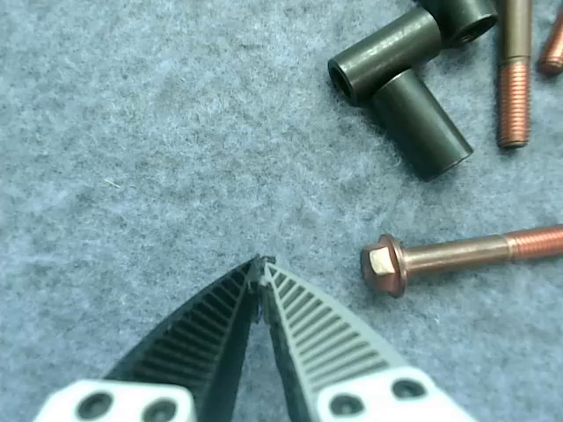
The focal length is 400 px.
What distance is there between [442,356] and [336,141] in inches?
3.17

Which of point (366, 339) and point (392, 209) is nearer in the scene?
point (366, 339)

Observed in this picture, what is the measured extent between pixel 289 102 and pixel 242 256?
0.188ft

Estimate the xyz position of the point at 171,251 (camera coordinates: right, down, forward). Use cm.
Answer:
(-3.8, 1.5, 13.8)

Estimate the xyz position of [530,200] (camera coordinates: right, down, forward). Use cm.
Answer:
(8.5, -0.3, 13.6)

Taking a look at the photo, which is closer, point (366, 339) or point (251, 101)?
point (366, 339)

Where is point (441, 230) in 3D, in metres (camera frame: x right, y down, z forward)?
(0.055, 0.007, 0.136)

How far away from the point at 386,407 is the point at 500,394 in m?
0.08

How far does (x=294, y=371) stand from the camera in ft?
0.28

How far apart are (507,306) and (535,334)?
0.01 m

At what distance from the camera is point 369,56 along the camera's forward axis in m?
0.13

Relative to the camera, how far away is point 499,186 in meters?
0.14

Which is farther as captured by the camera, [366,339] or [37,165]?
[37,165]

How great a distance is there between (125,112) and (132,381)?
0.317 feet

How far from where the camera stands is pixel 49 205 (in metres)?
0.14

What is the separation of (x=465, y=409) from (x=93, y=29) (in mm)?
186

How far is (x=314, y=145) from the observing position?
0.460 feet

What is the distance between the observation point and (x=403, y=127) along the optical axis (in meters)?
0.13

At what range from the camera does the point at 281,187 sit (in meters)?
0.14

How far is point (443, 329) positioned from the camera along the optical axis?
0.13 meters

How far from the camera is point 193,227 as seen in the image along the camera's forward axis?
0.455ft
